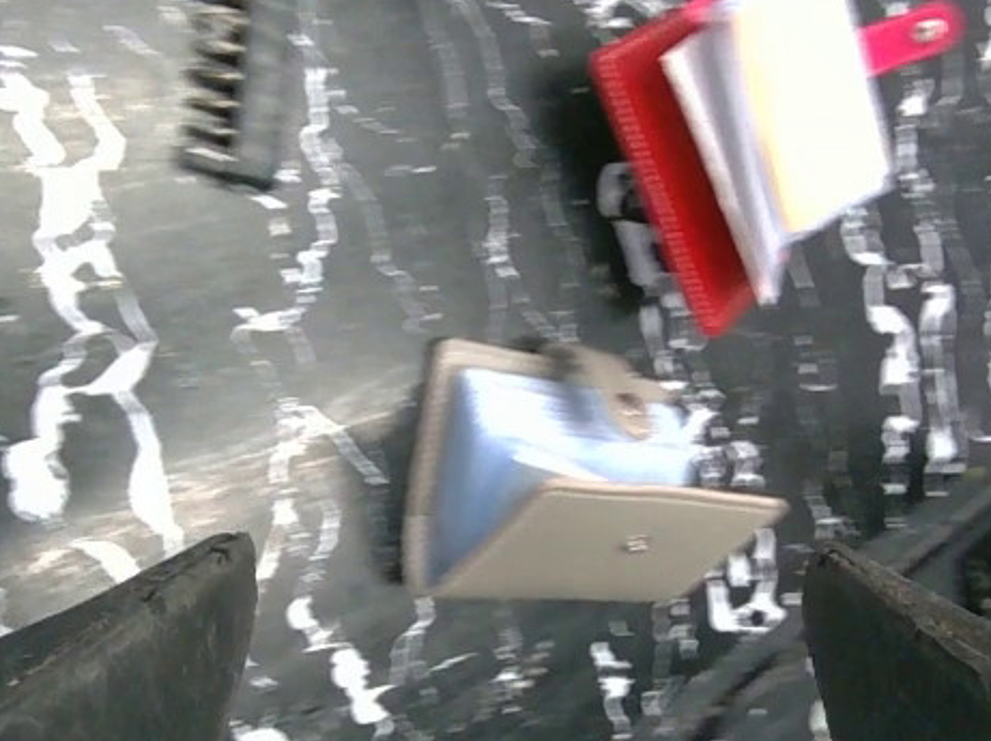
(1) My fingers vs the red cover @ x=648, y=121: how far apart, left to right?
(A) 0.038 m right
(B) 0.038 m left
Solution: A
(2) How far ahead of your fingertips is the red cover, counting only the way the gripper faces?
(A) 0.195 m
(B) 0.134 m
Solution: A
